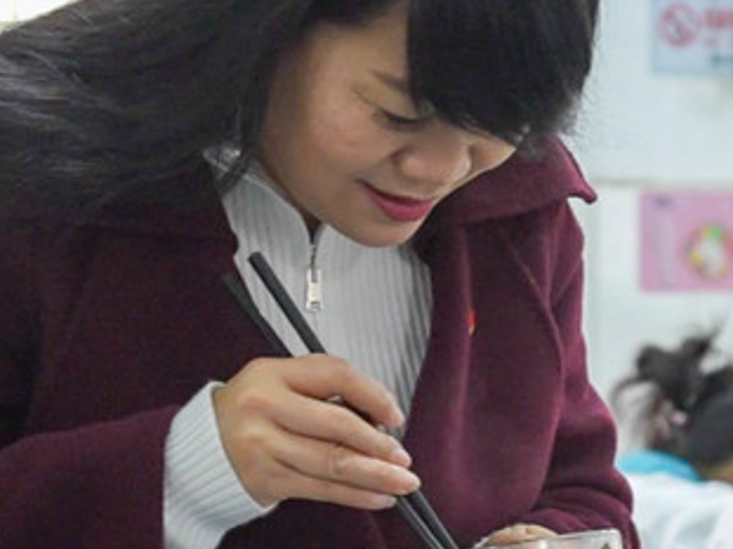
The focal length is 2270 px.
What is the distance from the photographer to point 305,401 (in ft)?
4.32

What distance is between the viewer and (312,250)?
1.55 meters

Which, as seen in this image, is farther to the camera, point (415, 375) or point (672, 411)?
point (672, 411)

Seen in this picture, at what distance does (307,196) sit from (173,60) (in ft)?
0.41

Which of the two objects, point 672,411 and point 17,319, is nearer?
point 17,319

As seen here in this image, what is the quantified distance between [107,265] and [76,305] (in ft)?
0.10

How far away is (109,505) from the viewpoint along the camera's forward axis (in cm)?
136

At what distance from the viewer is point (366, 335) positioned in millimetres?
1576

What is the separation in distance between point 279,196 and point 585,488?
1.01ft

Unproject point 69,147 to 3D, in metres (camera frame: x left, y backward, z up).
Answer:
(0.18, -1.44, 0.08)

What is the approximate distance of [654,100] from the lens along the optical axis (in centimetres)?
516

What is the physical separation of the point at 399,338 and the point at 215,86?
10.0 inches

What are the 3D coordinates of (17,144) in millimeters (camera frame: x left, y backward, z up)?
(213, -1442, 79)

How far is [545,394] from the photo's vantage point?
157cm

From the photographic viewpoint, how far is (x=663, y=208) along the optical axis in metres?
5.14

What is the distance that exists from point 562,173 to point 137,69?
0.31 meters

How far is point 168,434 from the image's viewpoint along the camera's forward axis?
1359mm

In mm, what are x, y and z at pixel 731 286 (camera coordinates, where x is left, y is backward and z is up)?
(-840, -5198, -25)

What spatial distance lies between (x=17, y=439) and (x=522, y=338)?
346 millimetres

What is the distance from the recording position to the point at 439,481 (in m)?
1.49
